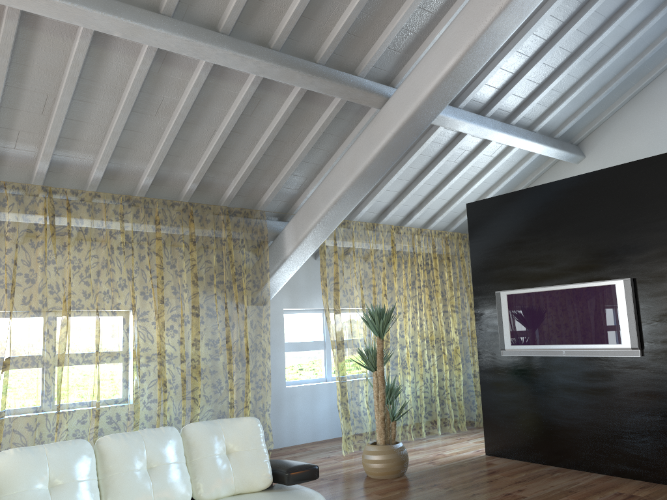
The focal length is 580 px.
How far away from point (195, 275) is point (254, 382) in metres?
5.06

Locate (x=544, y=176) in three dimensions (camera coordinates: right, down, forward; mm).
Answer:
(2687, -943, 7367)

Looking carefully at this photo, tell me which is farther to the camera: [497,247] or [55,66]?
[497,247]

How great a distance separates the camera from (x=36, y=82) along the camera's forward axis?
4029 mm

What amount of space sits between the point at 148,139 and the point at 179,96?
52cm

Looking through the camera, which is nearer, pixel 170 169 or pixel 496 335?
pixel 170 169

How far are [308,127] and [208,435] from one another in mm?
3002

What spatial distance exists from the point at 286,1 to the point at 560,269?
3.33 m

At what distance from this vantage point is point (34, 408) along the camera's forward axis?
9.16 m

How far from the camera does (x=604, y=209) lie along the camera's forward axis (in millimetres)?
5017

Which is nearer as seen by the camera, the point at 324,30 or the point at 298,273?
the point at 324,30

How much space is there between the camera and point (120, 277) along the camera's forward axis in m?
10.2

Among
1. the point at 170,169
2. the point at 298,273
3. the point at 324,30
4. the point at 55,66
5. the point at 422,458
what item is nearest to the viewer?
the point at 55,66

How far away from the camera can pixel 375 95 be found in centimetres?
486

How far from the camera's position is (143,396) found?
9819 millimetres

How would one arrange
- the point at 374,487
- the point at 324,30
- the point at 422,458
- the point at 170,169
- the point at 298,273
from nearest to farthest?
the point at 324,30, the point at 374,487, the point at 170,169, the point at 422,458, the point at 298,273

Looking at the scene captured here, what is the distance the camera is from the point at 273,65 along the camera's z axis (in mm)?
4236

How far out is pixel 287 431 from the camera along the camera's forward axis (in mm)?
6768

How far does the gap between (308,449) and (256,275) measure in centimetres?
540

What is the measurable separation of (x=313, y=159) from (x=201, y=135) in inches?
47.8

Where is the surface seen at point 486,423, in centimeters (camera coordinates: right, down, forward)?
(155, 176, 585)

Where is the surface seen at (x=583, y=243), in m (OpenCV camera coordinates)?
(2.23, -0.06, 5.15)

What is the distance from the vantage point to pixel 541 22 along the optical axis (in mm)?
5034
